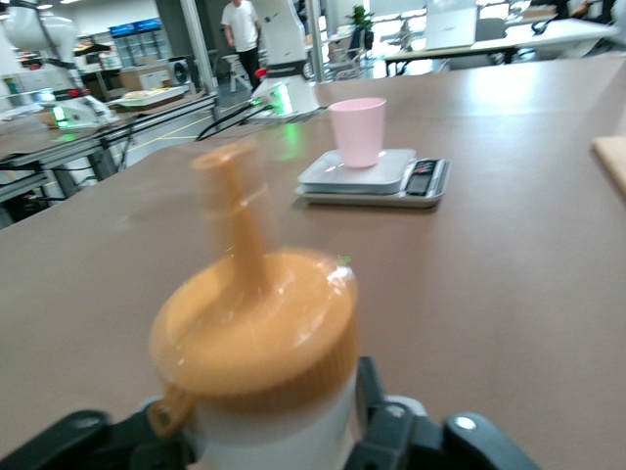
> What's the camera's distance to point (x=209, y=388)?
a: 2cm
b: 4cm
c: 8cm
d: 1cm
c
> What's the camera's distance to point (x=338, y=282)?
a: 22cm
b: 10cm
b
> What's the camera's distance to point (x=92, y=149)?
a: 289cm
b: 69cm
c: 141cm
c
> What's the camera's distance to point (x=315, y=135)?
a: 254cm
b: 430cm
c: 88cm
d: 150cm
c
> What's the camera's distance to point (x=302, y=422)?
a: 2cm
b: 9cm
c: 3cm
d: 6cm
b
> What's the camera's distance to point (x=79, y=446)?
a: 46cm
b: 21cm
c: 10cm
c
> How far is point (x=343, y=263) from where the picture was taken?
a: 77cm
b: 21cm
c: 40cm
c
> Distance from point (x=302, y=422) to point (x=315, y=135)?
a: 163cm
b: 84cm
b
